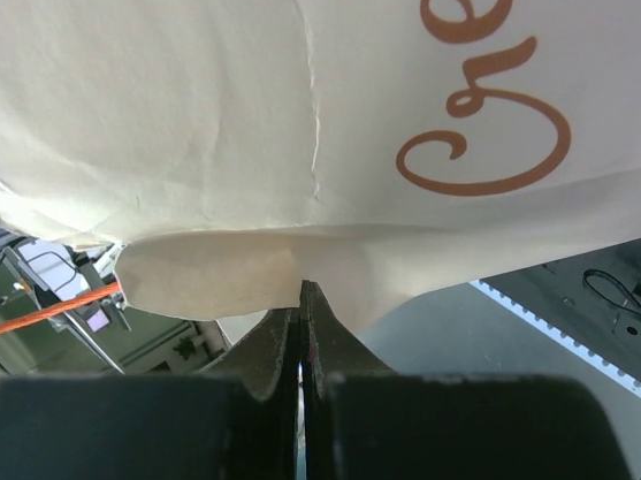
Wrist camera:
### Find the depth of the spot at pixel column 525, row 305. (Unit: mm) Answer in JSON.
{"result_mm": 372}

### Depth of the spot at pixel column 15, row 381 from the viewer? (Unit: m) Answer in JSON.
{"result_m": 0.033}

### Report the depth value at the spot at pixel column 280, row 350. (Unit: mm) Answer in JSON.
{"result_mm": 89}

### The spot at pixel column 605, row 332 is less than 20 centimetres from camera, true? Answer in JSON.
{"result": false}

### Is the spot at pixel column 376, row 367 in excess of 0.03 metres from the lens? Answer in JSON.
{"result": true}

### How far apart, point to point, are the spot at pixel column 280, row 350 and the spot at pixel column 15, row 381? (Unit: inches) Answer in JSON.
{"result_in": 2.3}

